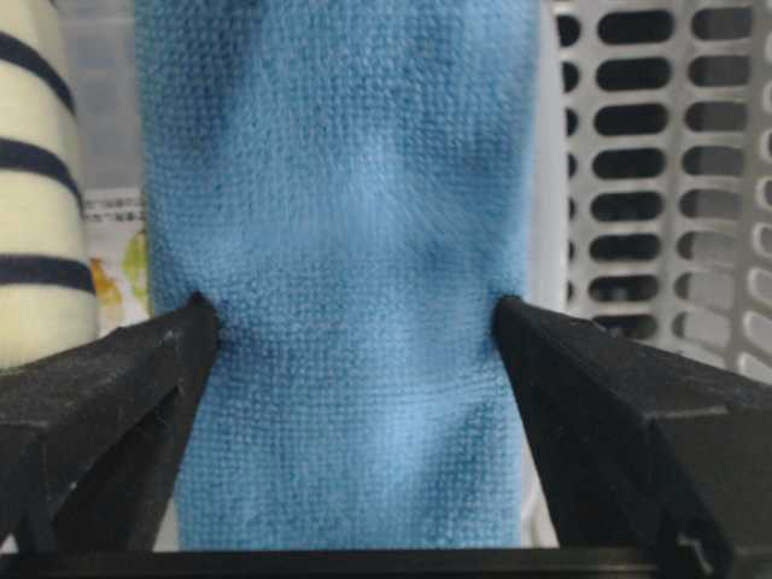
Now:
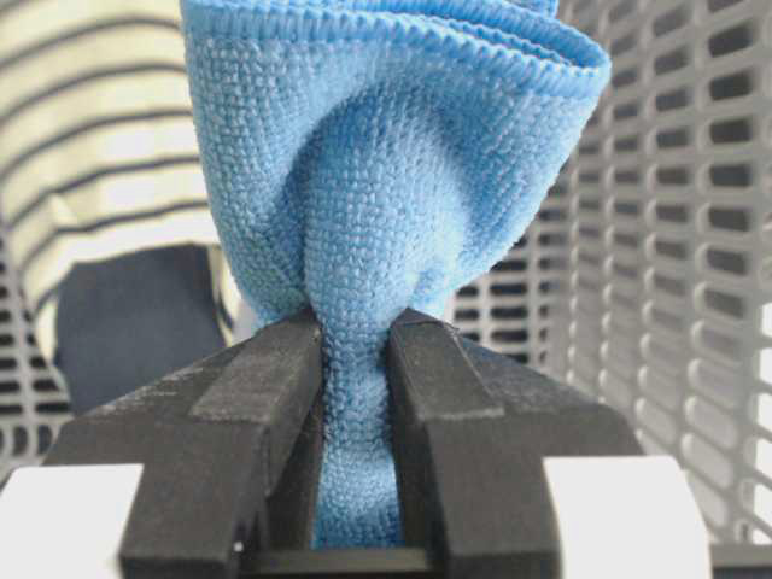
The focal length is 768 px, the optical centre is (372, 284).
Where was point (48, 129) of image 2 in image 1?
out of view
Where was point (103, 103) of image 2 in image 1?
out of view
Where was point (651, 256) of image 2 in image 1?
out of view
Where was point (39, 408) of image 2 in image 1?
out of view
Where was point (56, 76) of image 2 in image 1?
out of view
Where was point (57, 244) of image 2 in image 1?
out of view
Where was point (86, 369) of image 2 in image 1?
out of view
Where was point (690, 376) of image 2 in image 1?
out of view
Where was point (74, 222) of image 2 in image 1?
out of view
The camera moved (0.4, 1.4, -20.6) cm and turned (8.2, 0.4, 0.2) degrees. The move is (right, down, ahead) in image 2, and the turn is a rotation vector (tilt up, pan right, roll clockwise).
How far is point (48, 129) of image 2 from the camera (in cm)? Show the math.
Match in image 1: out of view, so can't triangulate
Depth by eye ≈ 32.6 cm
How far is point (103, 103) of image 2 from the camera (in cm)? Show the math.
Match in image 1: out of view, so can't triangulate
Depth by eye ≈ 32.0 cm
